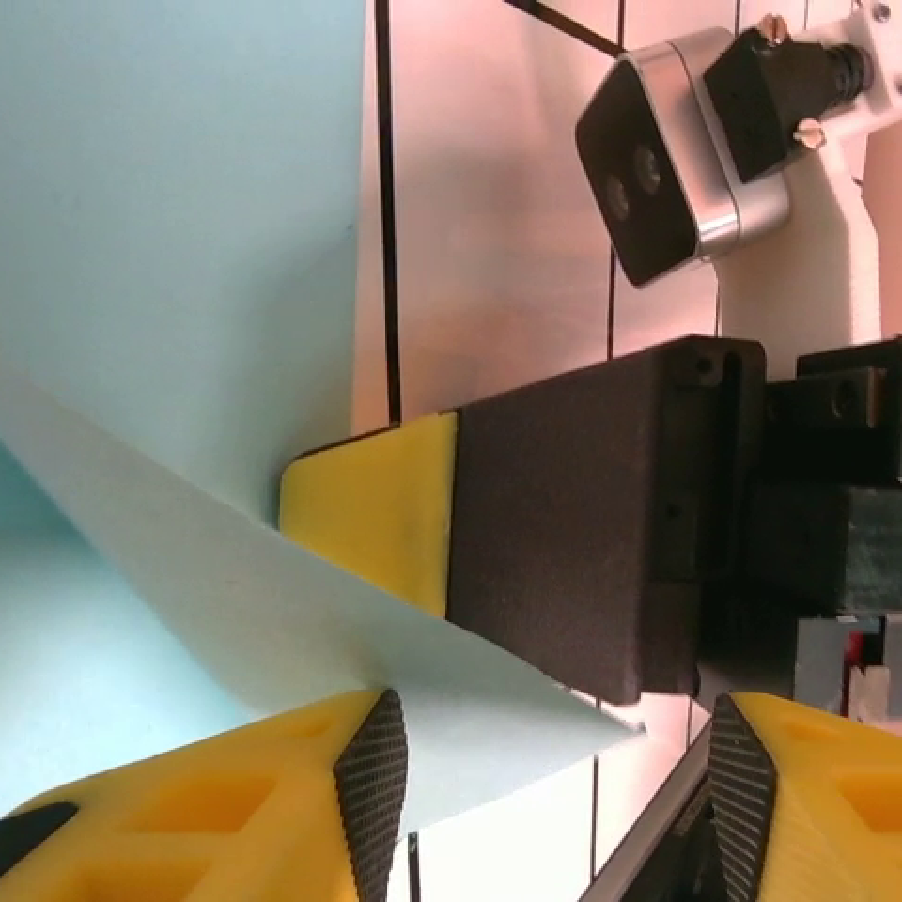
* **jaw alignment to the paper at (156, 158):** 6.0 centimeters left, 6.3 centimeters up
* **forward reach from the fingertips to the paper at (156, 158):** 5.0 centimeters
